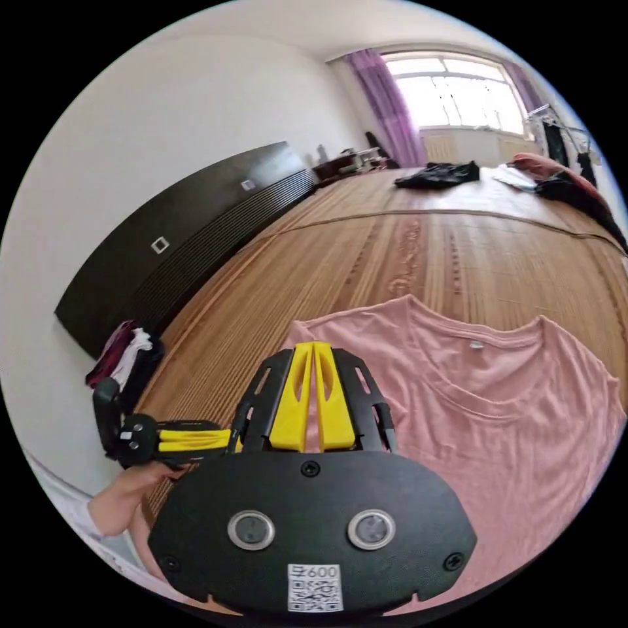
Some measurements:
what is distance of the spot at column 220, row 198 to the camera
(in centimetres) Roughly 95.0 centimeters from the viewpoint.
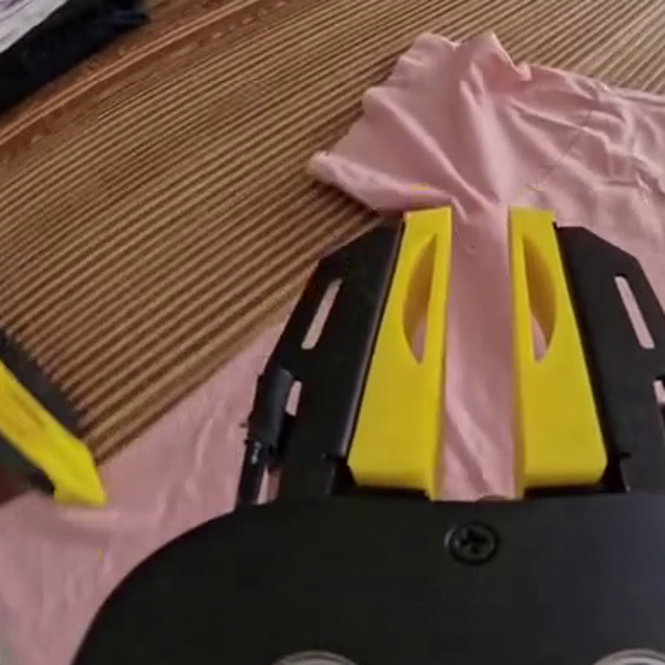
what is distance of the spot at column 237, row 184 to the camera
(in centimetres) Roughly 39.5 centimeters from the viewpoint.
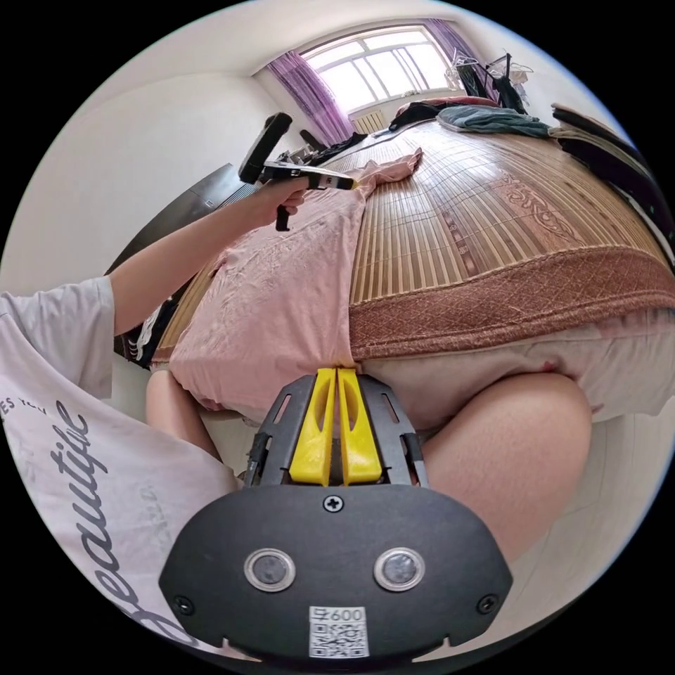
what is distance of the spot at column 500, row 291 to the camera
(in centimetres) Roughly 12.5 centimeters from the viewpoint.
